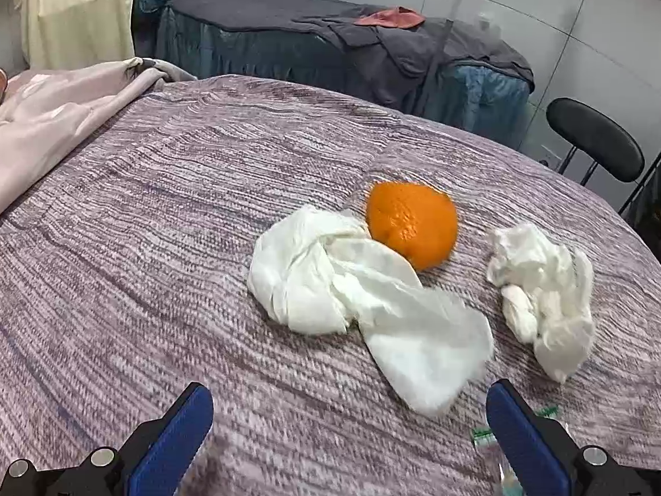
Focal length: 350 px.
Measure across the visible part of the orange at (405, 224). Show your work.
True span: about 5.5 cm
Edge pixels: (365, 216), (458, 235)
Apparent span = sqrt((458 - 365)^2 + (235 - 216)^2) = 95 px
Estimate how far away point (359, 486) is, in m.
0.131
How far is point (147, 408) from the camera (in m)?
0.131
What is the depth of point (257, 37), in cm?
73.9
